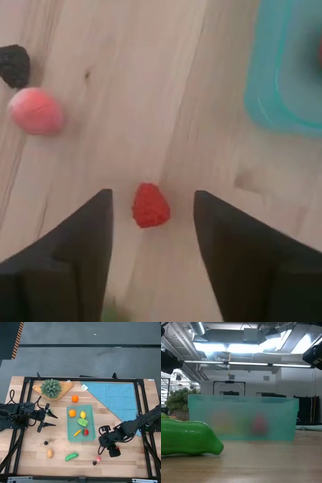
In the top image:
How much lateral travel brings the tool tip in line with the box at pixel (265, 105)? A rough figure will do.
Right by 8 centimetres.
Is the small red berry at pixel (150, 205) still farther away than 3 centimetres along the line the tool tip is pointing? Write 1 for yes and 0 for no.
1
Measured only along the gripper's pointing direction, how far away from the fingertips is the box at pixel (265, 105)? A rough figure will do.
9 centimetres.
